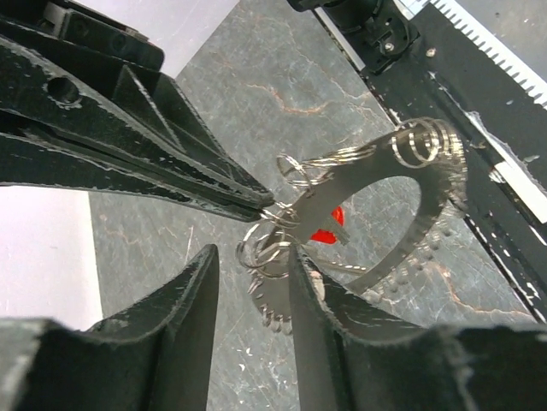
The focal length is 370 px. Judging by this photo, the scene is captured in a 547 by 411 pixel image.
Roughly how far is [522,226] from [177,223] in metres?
0.532

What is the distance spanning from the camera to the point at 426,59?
446 mm

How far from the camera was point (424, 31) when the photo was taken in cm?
45.4

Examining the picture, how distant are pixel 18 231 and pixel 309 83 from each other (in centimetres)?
70.5

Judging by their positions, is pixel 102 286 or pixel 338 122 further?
pixel 102 286

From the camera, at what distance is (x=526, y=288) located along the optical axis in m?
0.343

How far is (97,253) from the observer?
86.2 centimetres

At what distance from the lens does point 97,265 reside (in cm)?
84.7

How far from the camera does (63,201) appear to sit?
0.919 meters

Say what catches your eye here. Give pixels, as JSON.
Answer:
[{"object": "red tag", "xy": [326, 238]}, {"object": "keyring", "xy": [436, 201]}]

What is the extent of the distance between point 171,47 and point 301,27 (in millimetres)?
332

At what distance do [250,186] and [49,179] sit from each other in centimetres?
7.0

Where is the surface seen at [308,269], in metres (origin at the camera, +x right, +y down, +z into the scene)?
(0.011, 0.020, 0.118)

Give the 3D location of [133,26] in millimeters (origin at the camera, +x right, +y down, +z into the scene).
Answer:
(-279, -355, 721)

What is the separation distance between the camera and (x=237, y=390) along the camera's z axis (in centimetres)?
52.2

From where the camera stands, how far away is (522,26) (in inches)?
15.34

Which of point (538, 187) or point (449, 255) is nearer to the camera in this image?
point (538, 187)

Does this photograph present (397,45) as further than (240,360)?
No
